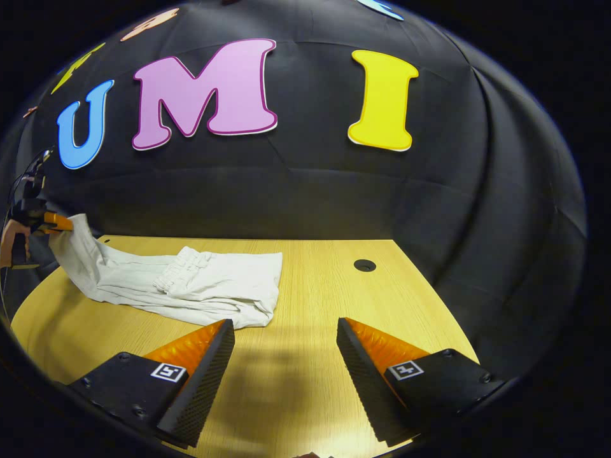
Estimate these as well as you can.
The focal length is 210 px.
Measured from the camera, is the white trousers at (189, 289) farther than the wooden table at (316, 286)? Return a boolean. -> False
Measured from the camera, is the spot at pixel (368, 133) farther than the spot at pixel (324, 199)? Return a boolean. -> False
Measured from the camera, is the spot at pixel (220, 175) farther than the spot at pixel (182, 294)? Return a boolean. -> True
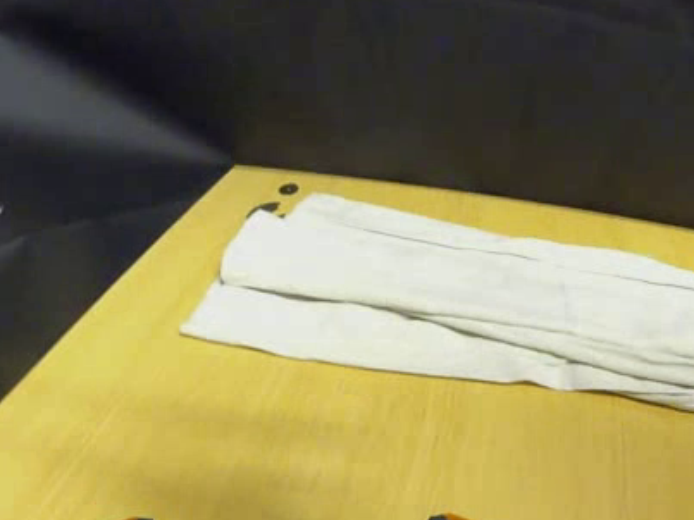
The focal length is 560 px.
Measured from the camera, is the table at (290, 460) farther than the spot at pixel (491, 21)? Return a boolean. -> False
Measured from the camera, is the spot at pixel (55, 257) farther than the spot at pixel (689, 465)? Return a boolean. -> True
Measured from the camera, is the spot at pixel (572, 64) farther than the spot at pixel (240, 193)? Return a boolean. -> False
